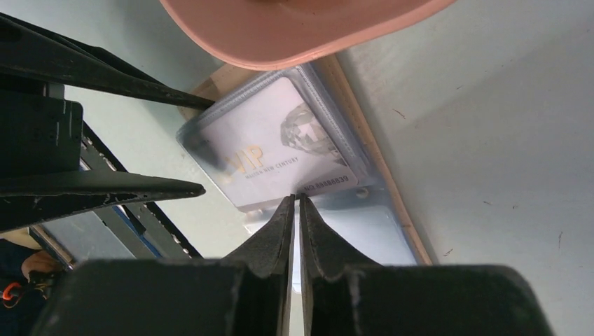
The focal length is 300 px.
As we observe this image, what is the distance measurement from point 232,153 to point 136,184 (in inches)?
1.83

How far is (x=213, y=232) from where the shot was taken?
241mm

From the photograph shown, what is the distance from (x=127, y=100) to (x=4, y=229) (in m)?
0.113

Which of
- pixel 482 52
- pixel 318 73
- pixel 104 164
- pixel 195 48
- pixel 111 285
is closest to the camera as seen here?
pixel 111 285

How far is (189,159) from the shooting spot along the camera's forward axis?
0.669 ft

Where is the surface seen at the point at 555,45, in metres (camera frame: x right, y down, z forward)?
(0.072, -0.035, 0.084)

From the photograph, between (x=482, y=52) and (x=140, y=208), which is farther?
(x=140, y=208)

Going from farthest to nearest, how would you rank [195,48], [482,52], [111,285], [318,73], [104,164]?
[104,164] → [195,48] → [318,73] → [482,52] → [111,285]

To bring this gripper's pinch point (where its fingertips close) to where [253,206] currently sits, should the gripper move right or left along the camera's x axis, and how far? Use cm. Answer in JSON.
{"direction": "left", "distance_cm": 2.4}

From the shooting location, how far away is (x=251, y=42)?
3.57 inches

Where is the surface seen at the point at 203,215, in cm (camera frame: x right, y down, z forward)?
(-7.5, 3.7, 23.5)

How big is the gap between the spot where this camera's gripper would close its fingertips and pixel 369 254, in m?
0.046

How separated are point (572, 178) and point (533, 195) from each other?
0.041 ft

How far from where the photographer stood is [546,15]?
0.082 meters

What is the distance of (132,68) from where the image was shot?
164 mm

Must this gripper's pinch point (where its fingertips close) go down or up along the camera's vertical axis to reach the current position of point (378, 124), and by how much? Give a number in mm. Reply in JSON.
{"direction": "up", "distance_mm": 34}

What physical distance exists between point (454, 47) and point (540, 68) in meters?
0.025

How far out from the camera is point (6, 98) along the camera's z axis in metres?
0.133

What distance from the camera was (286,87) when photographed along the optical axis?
4.59 inches

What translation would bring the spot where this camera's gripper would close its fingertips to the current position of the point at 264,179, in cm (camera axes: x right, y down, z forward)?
(-1.6, -1.1, 0.4)

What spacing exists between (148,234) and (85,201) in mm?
194

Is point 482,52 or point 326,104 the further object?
point 326,104

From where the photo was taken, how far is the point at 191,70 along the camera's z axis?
0.523 ft

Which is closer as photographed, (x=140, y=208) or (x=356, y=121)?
(x=356, y=121)

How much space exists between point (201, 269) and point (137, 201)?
0.131m

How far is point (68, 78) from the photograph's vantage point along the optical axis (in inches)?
4.67

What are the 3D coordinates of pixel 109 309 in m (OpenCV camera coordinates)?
(-0.019, 0.014, 0.030)
